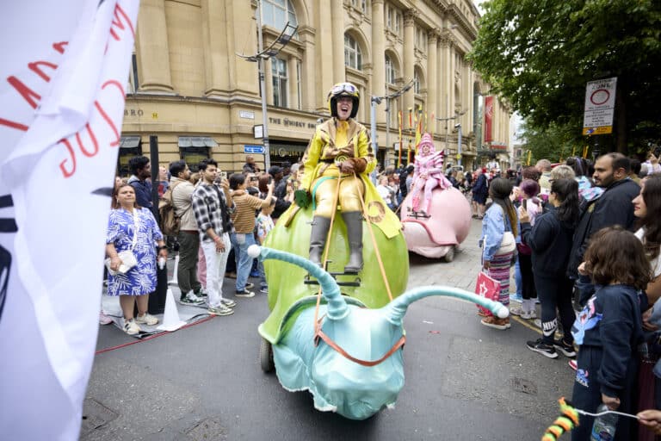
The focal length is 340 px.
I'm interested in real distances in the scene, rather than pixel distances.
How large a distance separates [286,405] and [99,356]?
2213 mm

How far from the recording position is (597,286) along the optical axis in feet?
6.59

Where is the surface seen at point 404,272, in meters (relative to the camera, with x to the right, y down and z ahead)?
(0.71, 0.50, 3.28)

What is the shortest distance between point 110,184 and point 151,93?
47.8ft

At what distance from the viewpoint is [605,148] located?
11.6 m

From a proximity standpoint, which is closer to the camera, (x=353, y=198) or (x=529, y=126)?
(x=353, y=198)

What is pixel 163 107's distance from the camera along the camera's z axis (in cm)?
1347

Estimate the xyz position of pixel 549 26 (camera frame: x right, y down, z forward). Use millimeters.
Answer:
(5897, -5225, 9141)

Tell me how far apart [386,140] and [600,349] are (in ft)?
79.9

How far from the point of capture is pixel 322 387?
1684mm

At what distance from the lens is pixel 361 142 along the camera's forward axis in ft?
11.3

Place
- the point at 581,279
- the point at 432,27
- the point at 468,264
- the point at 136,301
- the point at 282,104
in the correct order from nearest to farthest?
the point at 581,279 < the point at 136,301 < the point at 468,264 < the point at 282,104 < the point at 432,27

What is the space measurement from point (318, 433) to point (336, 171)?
7.19ft

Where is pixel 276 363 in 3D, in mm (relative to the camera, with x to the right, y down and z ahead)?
(-379, 1011, 2395)

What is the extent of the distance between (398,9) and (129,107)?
23.1 m

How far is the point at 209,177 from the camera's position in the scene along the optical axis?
14.9 ft

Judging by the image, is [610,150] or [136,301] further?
[610,150]

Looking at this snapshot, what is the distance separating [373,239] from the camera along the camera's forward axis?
2.85 metres

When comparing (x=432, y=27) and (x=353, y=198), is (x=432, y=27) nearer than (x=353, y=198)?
No

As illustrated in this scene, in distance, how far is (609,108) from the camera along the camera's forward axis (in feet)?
26.9

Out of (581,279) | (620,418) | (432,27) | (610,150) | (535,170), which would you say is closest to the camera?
(620,418)

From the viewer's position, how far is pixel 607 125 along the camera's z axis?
8.28 meters

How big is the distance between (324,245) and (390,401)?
1.46 meters
